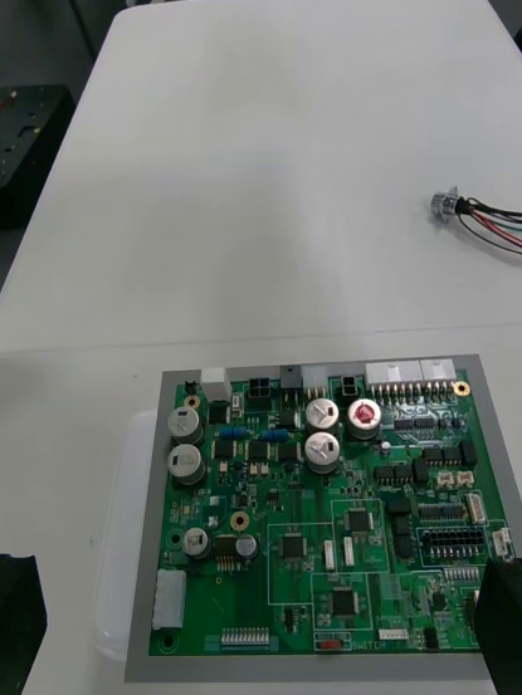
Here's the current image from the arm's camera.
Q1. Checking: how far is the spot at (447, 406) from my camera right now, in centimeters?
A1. 28 cm

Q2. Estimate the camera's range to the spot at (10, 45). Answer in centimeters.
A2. 267 cm

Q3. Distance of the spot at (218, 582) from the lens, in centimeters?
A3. 24 cm

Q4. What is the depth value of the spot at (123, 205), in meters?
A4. 0.64 m

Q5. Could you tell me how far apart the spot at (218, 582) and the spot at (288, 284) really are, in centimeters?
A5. 34 cm

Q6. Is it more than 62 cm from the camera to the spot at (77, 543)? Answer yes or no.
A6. no

